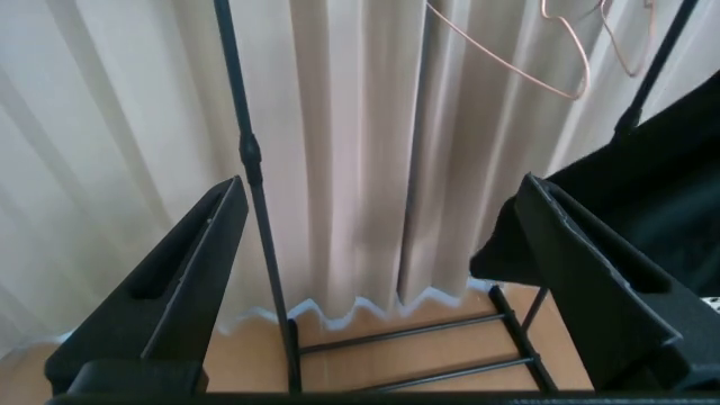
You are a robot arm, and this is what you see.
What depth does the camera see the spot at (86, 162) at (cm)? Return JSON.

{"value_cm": 83.1}

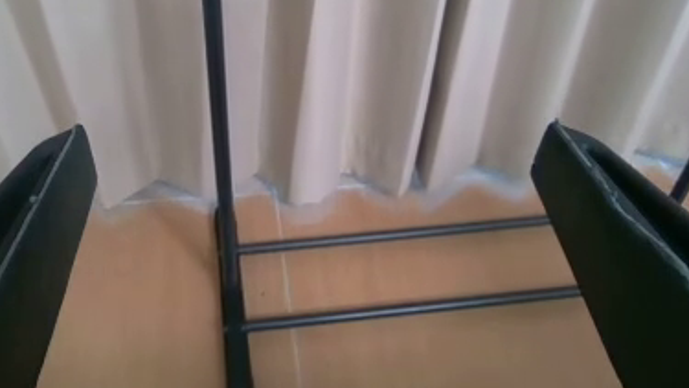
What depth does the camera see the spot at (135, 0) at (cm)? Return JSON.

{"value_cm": 91.2}

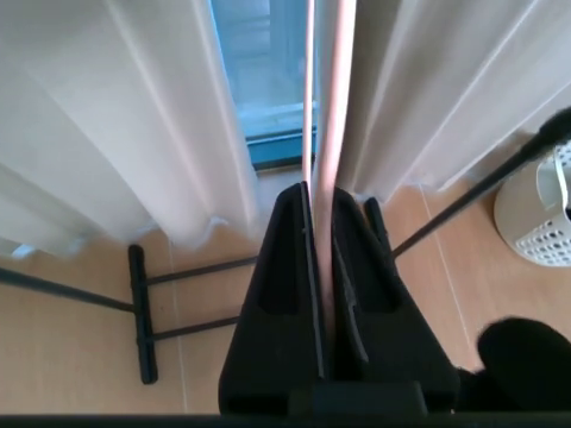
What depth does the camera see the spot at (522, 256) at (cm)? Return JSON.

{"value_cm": 117.7}

